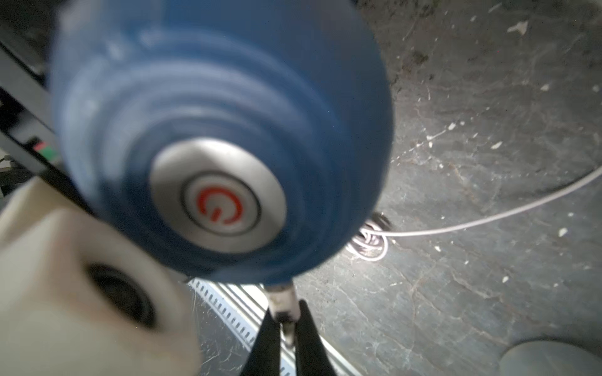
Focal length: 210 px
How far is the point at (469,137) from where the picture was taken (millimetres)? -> About 183 mm.
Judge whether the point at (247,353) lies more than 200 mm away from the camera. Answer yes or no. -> yes
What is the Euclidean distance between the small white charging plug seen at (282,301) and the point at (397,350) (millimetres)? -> Around 272 mm, point to point.
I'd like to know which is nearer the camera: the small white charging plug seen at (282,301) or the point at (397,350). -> Going with the small white charging plug seen at (282,301).
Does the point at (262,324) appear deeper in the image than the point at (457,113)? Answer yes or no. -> no
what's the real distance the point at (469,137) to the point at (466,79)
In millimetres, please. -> Estimated: 45 mm.
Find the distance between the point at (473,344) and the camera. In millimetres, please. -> It's roughly 225 mm from the lens.
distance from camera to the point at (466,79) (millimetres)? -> 175 mm.
